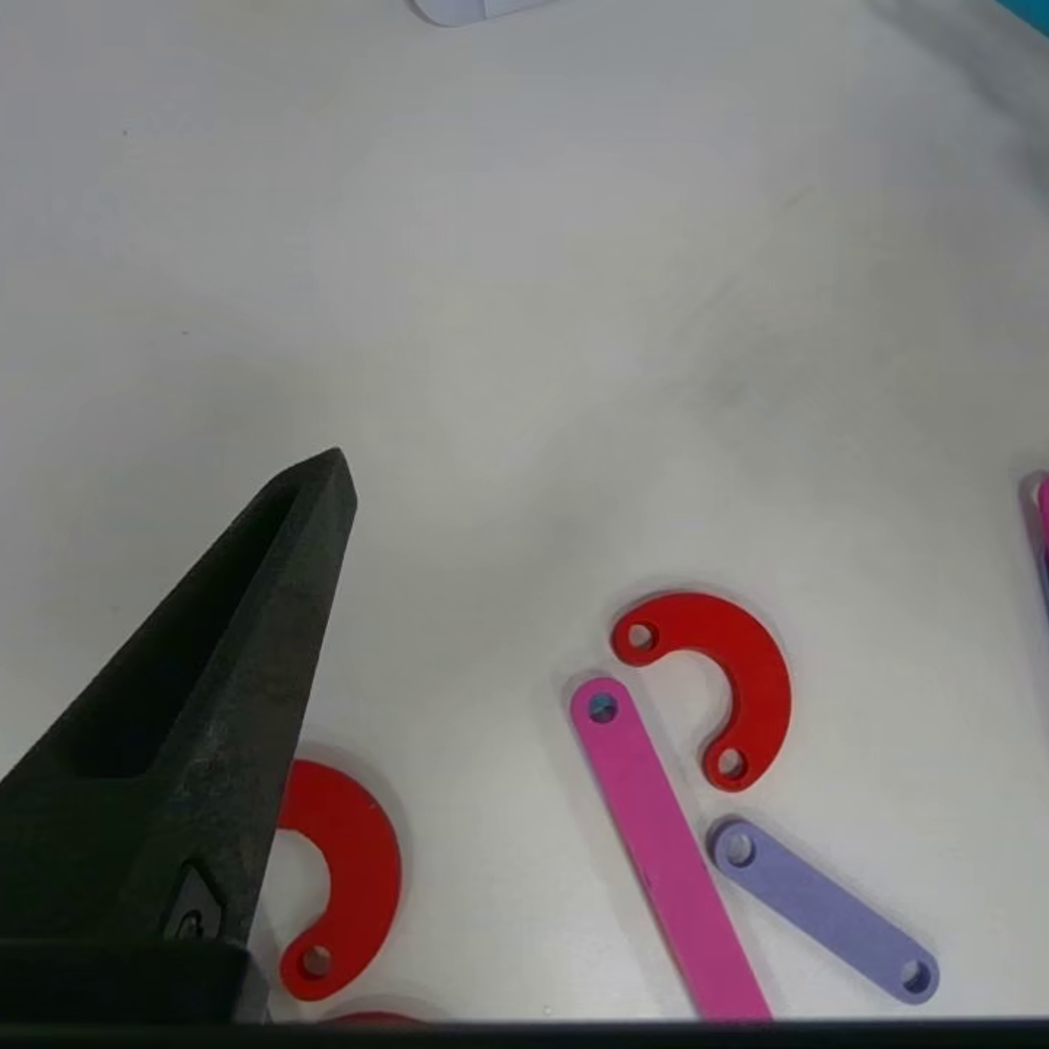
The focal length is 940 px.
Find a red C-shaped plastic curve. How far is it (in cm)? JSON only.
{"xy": [331, 813], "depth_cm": 27.7}
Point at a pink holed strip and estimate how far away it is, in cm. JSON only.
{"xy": [630, 774], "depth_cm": 29.4}
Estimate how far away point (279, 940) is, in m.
0.274
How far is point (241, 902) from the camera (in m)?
0.085
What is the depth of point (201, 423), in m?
0.302
